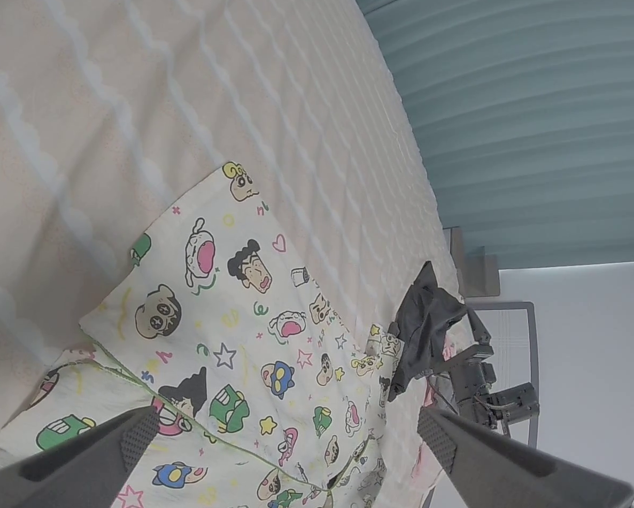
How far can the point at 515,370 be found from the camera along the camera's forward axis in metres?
1.198

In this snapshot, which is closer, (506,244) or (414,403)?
(414,403)

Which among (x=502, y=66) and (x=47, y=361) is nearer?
(x=47, y=361)

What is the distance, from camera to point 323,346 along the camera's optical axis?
385mm

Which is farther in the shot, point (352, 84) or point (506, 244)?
point (506, 244)

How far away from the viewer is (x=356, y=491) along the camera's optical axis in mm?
418

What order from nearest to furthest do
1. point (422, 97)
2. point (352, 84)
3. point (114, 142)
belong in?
point (114, 142)
point (352, 84)
point (422, 97)

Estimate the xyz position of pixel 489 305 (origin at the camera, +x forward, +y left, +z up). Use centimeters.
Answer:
(158.1, -109.3, -30.3)

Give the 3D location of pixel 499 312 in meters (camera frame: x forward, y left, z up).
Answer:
(1.509, -1.115, -0.336)

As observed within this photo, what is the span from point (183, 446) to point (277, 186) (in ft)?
0.983

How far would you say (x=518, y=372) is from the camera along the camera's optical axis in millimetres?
1180

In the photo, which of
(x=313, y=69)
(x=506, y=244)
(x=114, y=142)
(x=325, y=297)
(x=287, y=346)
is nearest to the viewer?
(x=114, y=142)

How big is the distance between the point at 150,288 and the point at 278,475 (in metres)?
0.268

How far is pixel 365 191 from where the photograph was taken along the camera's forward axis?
0.577 metres

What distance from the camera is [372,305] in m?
0.537

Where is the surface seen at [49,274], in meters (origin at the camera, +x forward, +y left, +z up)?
(0.134, 0.177, -0.010)

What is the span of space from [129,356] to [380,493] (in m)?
0.694

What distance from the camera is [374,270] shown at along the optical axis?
0.565 m

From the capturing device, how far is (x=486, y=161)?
4.313 ft

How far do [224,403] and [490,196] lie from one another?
1689mm

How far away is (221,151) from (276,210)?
3.84 inches

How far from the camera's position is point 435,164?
144.4 centimetres

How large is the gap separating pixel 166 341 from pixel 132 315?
0.033 metres
